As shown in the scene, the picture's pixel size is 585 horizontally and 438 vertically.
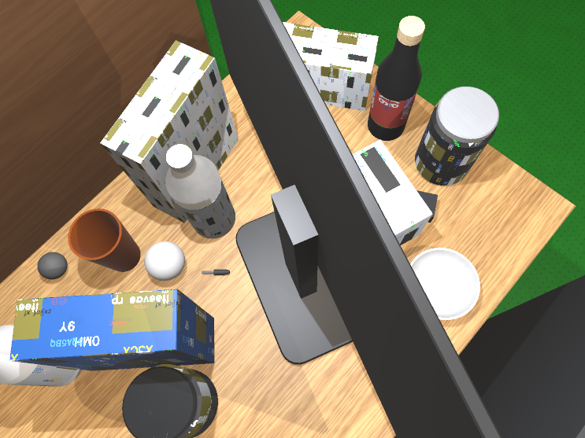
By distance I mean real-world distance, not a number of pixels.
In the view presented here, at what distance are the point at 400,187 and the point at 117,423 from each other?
49.4 centimetres

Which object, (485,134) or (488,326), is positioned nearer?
(485,134)

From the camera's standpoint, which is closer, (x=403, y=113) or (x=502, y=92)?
(x=403, y=113)

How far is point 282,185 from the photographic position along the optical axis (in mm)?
617

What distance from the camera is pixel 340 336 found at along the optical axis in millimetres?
705

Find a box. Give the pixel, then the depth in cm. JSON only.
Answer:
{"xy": [171, 119], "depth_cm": 59.8}

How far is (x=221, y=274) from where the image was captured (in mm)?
745

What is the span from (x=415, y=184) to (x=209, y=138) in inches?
12.52

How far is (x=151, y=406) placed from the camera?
0.569 m

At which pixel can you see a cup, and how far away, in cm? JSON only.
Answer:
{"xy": [101, 238], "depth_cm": 73.2}

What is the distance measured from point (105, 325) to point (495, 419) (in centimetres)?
57.7

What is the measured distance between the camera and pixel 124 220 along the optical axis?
78.5cm

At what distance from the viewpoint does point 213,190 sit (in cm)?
63.4

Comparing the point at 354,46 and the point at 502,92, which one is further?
the point at 502,92

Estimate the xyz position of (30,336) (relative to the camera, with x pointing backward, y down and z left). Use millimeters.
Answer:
(-524, 121, 267)

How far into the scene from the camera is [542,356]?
2.568 feet

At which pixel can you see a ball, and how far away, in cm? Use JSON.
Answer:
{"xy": [52, 265], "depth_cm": 72.7}

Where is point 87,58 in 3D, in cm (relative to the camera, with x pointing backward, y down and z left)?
(-107.7, -33.9, 43.3)

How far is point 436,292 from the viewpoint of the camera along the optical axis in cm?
72.6

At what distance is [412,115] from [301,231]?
43.5 cm
